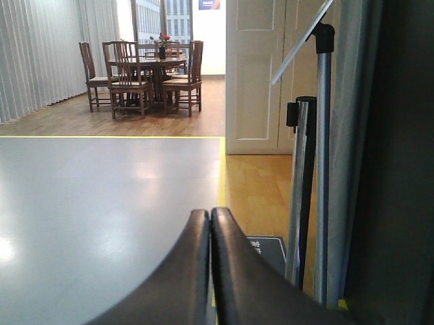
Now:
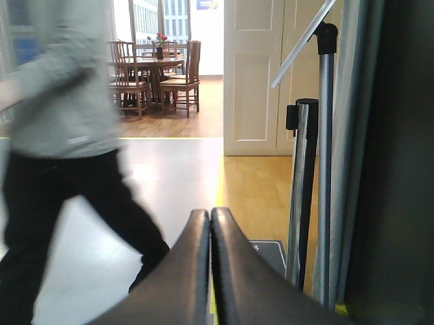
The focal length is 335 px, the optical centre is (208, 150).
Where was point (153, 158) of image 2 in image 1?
[156, 156]
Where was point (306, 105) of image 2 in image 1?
[305, 103]
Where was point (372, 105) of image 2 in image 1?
[370, 102]
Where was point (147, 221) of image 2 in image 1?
moved
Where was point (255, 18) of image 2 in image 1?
[257, 18]
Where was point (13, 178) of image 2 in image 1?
moved
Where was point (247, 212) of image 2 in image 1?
[248, 209]
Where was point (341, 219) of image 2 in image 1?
[340, 214]
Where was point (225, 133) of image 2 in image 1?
[227, 131]
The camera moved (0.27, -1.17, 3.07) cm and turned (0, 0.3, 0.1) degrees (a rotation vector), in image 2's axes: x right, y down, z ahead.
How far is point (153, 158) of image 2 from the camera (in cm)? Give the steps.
Same point in image 1: (156, 156)
Lens distortion: small
Without the rotation = (156, 156) rotated by (0, -0.3, -0.1) degrees = (154, 156)
Parallax in y = 156 - 158 = -2 px, too small to triangulate
Estimated depth ≈ 294.6 cm
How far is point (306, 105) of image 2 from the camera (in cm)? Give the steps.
Same point in image 1: (305, 103)
Lens distortion: small
Without the rotation = (305, 103) rotated by (0, -0.3, -0.1) degrees = (303, 103)
Parallax in x = 303 - 306 = -3 px, too small to triangulate
Estimated depth ≈ 85.7 cm
